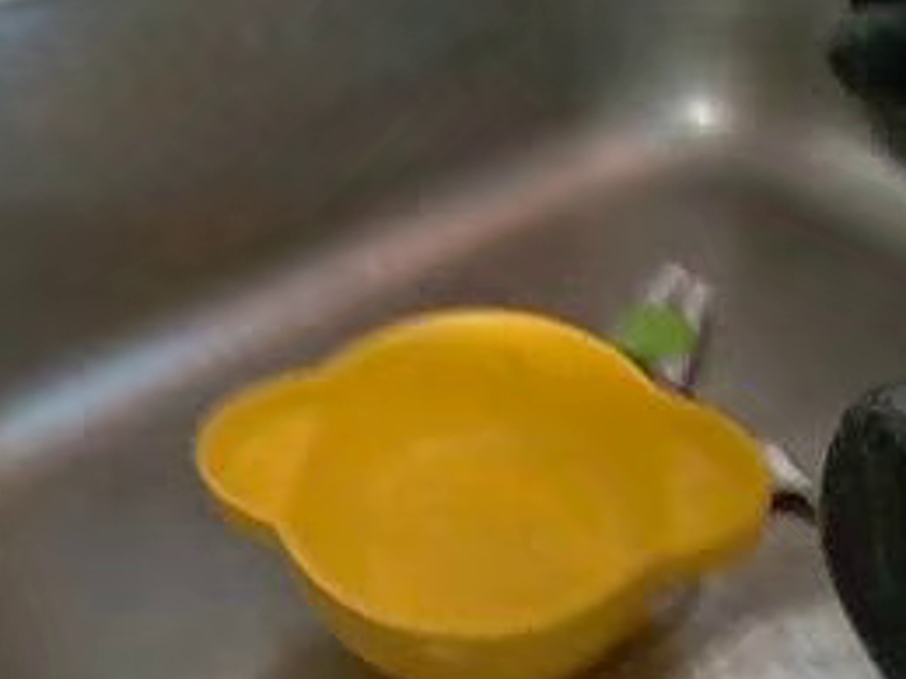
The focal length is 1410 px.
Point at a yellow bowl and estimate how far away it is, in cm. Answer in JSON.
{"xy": [484, 488], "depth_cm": 38.2}
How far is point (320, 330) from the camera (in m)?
0.476
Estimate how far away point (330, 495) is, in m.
0.378
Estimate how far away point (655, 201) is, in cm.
51.2
